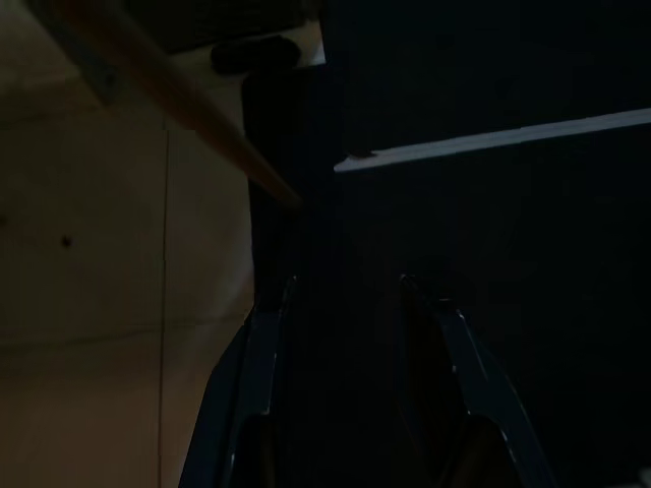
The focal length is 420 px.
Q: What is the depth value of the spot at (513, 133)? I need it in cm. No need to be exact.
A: It's about 59 cm away.
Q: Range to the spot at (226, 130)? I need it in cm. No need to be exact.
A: The spot at (226, 130) sits about 33 cm away.
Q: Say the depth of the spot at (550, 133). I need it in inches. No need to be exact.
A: Approximately 23 in.
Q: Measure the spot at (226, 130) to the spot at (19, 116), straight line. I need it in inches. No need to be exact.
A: It's about 29 in.
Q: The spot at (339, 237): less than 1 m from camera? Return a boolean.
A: true
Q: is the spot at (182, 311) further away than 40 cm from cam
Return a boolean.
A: true
